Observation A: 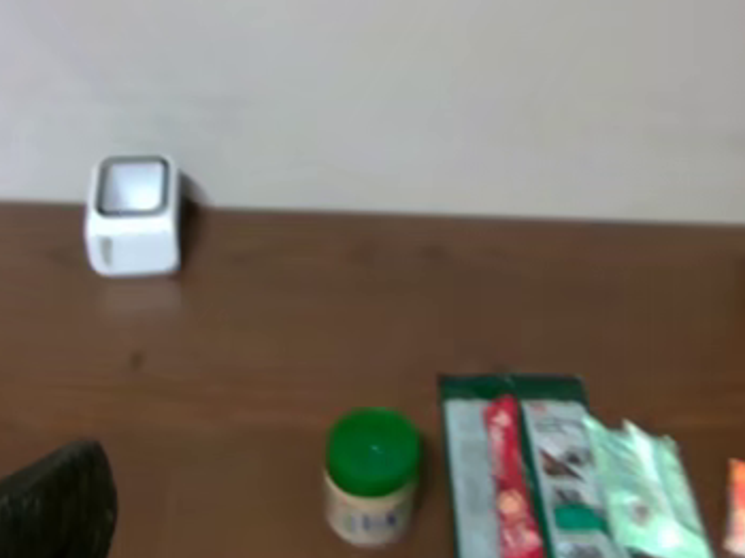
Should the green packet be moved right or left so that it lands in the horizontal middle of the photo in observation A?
Left

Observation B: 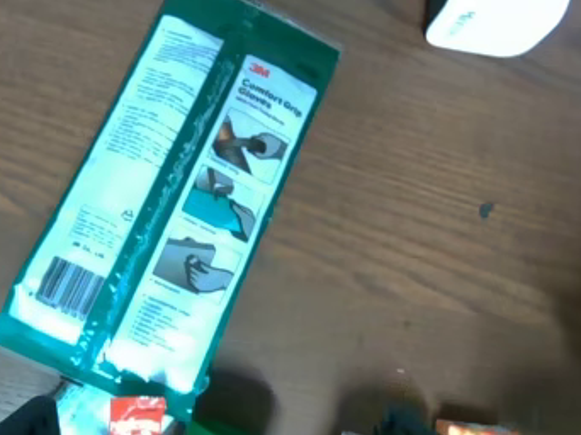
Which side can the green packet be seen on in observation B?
Left

